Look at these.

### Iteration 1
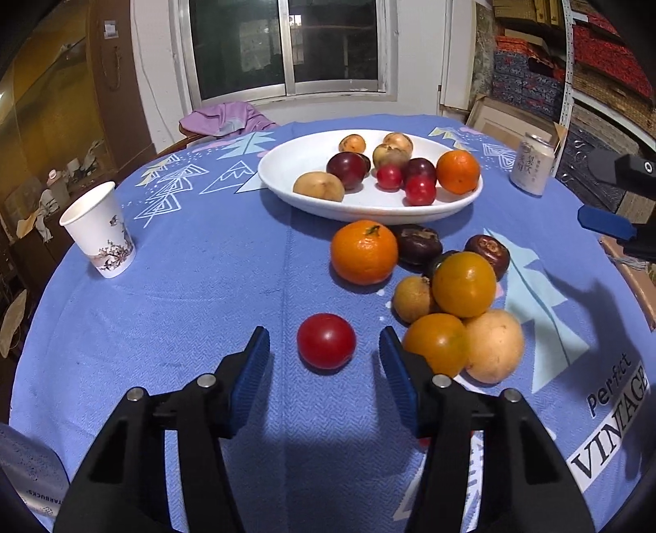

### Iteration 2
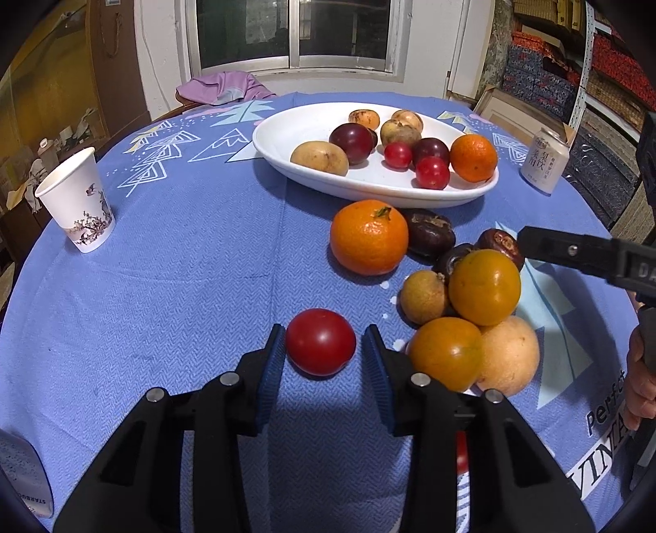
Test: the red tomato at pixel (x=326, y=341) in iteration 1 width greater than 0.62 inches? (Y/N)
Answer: Y.
